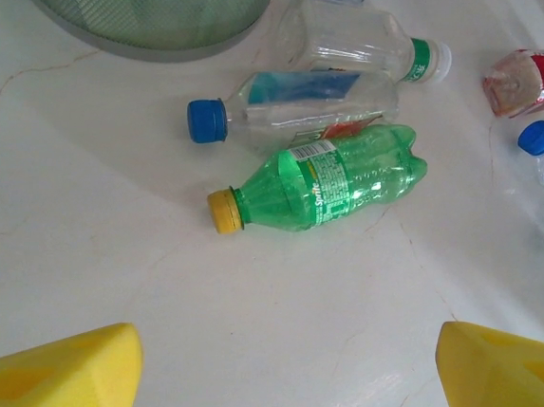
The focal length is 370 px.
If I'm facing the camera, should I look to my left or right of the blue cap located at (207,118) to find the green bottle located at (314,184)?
left
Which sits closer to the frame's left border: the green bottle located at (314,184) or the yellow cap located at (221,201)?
the yellow cap
